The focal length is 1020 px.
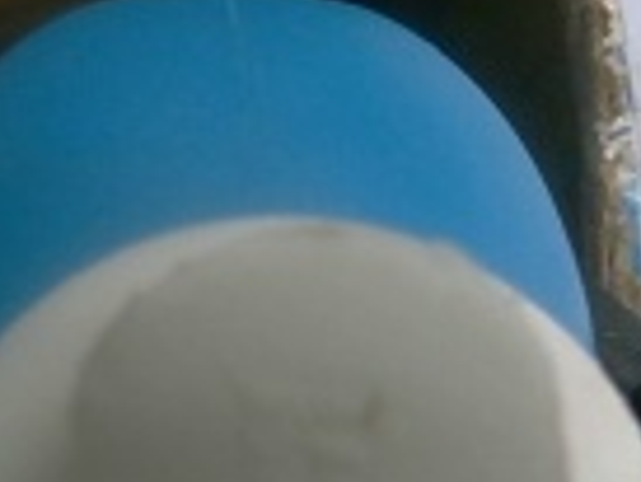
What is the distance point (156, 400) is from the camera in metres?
0.059

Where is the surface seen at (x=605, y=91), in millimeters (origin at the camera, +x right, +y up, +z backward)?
(28, 15, -112)

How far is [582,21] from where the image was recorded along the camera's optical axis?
0.112 meters

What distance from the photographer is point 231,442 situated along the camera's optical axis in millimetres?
60

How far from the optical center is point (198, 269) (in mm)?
63

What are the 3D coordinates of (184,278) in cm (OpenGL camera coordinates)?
(-0.9, -0.2, -6.3)

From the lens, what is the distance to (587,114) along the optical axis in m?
0.113

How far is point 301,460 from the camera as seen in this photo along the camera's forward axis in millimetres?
60

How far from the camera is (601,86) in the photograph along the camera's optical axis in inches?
4.40

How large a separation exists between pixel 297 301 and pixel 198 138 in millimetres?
16

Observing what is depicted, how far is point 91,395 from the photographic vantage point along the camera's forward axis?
59 millimetres

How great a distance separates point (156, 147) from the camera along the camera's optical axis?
0.236 ft

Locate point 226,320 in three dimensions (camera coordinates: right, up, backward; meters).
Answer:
(-0.006, -0.005, -0.062)
